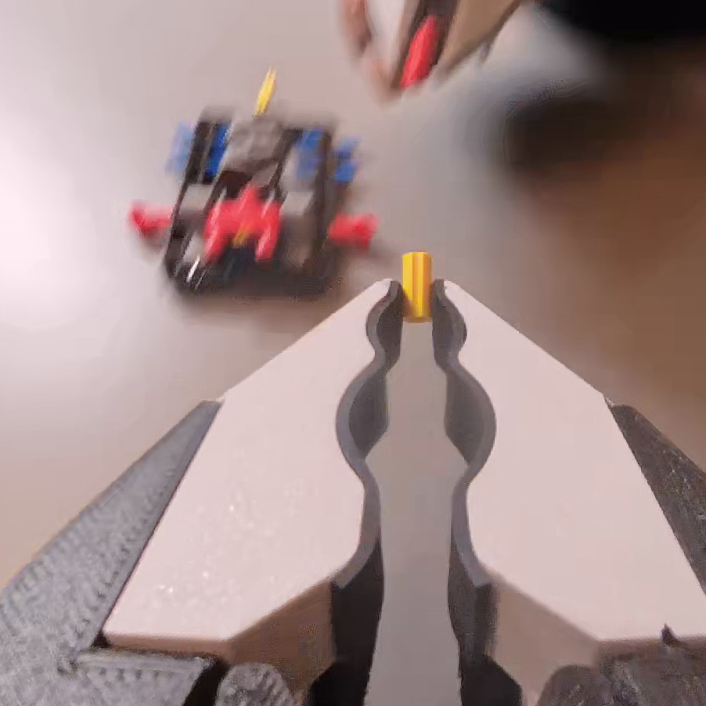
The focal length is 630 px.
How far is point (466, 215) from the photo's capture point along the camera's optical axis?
0.251 m

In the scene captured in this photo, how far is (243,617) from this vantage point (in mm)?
68

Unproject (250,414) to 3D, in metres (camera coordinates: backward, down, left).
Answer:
(-0.096, 0.009, 0.015)

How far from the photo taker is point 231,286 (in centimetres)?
22.3

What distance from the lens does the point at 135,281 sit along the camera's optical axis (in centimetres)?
22.7

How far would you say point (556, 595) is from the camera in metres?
0.067

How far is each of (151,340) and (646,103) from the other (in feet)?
0.840

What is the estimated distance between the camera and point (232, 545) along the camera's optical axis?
0.250 feet

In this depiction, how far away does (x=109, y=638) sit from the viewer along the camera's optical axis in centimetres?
6.7

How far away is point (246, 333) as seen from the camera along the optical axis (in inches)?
8.56

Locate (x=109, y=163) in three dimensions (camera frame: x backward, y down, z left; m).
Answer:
(-0.258, -0.075, 0.094)

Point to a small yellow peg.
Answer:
(415,271)
